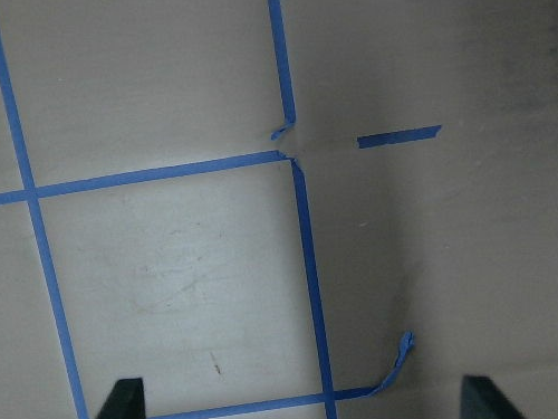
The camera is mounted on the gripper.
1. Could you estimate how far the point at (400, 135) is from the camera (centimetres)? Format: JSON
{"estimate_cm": 46}
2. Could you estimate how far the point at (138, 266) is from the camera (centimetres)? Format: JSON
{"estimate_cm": 48}
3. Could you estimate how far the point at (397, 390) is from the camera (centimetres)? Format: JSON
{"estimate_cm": 51}
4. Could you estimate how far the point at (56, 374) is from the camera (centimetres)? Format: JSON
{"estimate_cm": 50}
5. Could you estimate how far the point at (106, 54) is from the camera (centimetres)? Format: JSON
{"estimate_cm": 44}
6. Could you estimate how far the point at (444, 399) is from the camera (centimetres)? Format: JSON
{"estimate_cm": 51}
